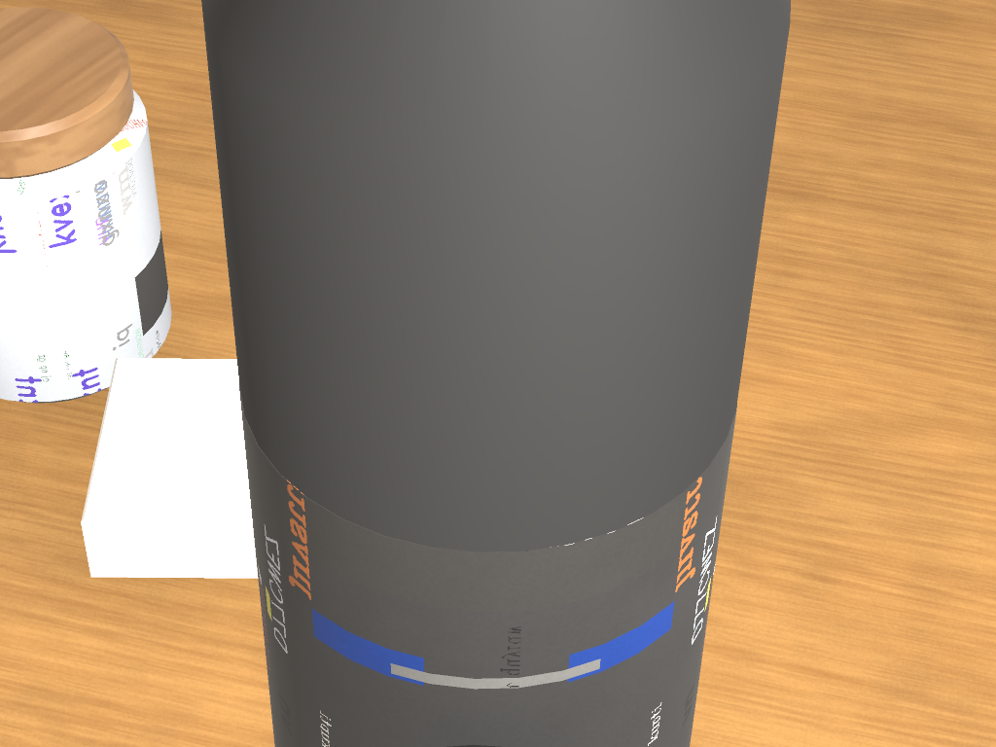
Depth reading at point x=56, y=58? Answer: 516 mm
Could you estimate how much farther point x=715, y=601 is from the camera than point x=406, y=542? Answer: 196 mm
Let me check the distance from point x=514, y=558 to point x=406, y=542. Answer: 18 mm
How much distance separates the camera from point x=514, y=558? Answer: 308 mm
